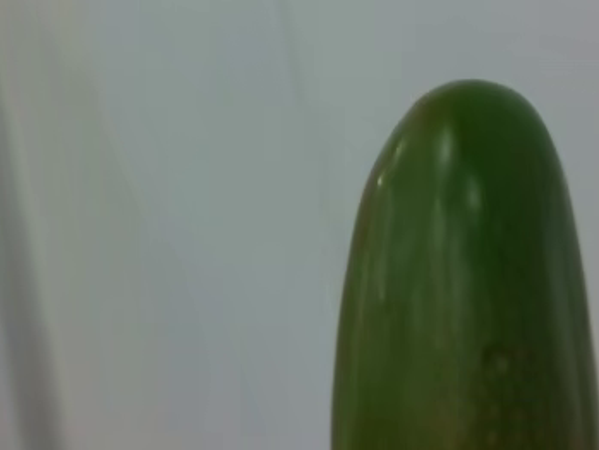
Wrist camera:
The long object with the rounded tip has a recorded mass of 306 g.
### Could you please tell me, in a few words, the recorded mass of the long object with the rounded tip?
306 g

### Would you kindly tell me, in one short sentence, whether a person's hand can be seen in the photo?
No, there is no hand in view.

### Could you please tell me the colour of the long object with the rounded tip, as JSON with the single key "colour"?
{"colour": "green"}

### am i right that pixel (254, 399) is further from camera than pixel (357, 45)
yes

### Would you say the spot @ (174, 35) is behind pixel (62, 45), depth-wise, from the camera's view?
no

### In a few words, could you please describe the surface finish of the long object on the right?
Smooth and shiny

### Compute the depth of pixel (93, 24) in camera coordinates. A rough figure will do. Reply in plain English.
The z-distance from the camera to pixel (93, 24) is 0.96 m.

